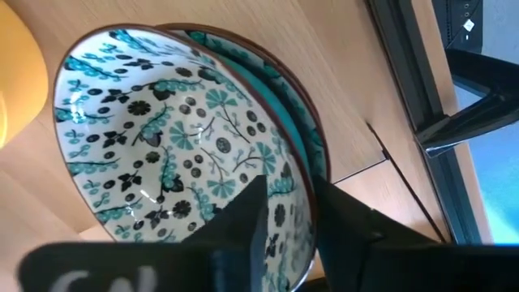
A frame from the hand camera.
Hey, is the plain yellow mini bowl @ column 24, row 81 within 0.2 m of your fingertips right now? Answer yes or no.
Yes.
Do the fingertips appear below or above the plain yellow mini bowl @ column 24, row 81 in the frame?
Below.
